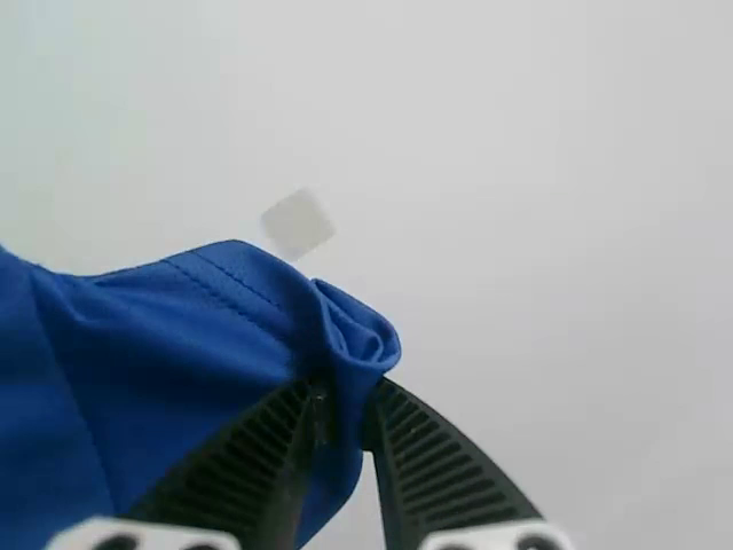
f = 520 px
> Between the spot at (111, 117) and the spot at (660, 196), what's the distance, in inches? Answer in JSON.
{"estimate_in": 15.2}
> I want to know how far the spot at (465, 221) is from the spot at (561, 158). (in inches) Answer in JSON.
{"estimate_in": 3.2}
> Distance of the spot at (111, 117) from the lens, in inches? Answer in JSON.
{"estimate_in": 13.7}
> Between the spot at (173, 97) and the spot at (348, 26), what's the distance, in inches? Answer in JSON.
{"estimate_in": 5.1}
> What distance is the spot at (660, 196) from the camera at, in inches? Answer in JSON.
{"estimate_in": 14.8}
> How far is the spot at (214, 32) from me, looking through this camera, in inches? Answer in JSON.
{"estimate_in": 13.9}
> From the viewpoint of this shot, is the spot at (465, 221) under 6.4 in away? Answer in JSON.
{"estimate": false}
